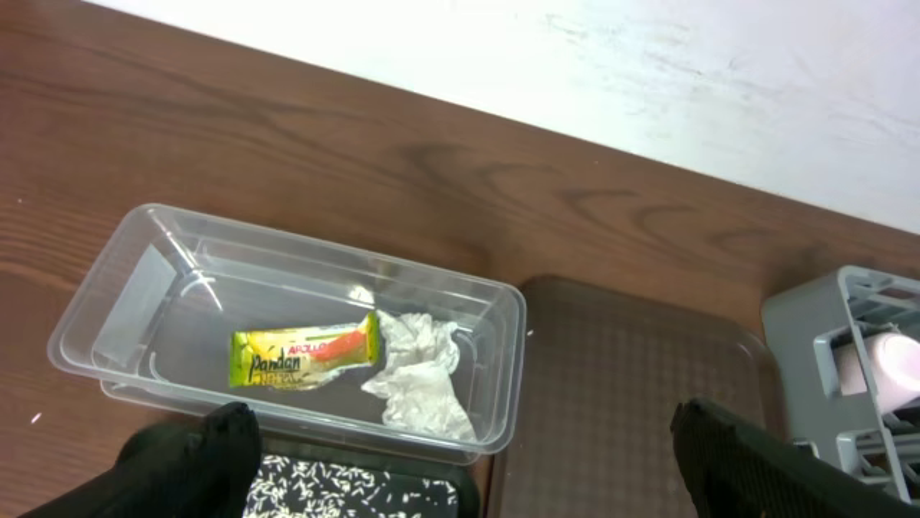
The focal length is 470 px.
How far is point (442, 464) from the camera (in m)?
0.409
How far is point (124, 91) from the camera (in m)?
0.532
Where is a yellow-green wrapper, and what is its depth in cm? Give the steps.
Position in the image: (292, 359)
Edges: (230, 367), (379, 344)
Span in pixels = sqrt((379 - 230)**2 + (367 - 344)**2) = 151 px
Real span ~ 12.8 cm
Distance from the camera = focal length * real span / span in pixels = 470 * 12.8 / 151 = 39.8 cm
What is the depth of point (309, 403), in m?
0.400
